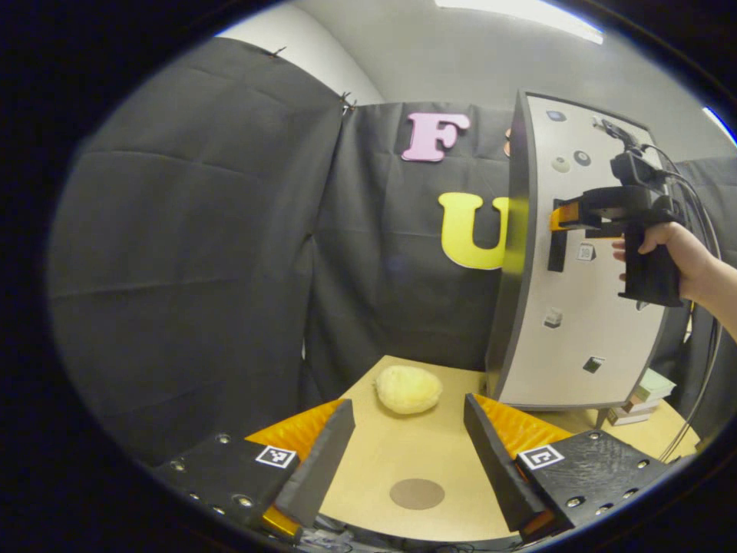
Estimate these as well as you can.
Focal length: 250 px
the table at <411, 453> observed depth: 16.6 in.
